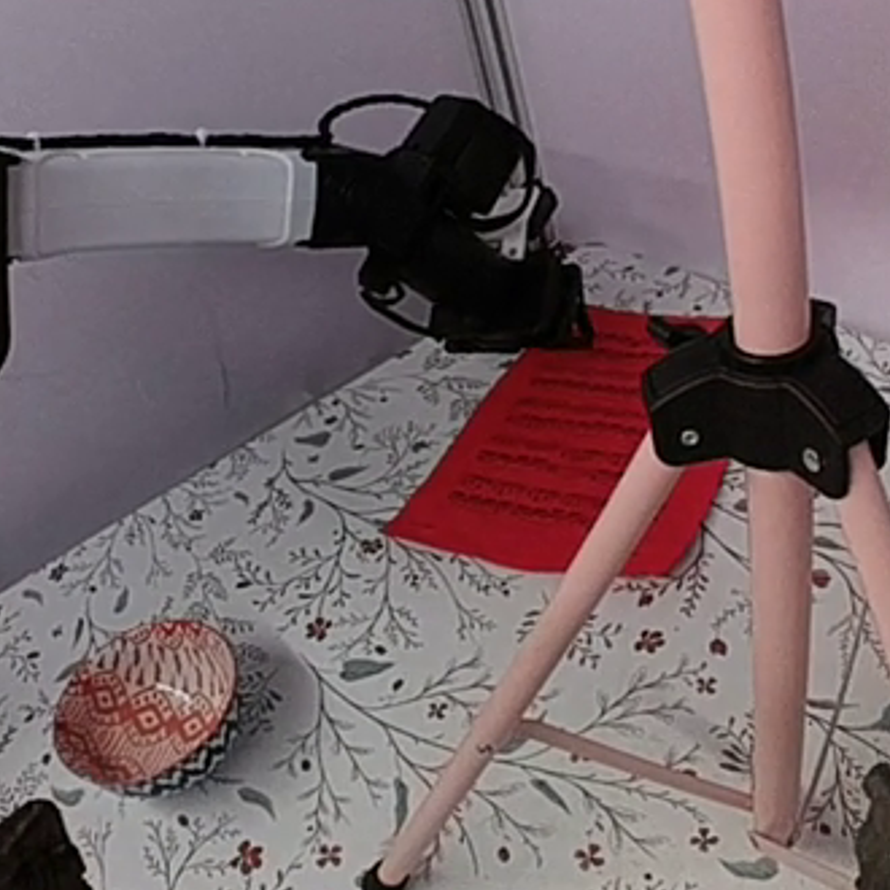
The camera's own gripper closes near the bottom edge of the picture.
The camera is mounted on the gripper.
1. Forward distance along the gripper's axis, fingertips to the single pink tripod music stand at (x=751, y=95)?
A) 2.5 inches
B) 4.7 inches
B
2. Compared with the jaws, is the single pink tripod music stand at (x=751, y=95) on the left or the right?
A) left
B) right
B
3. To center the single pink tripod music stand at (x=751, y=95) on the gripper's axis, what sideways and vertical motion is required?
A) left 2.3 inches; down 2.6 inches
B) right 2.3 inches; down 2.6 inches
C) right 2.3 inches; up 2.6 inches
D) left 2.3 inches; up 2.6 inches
C
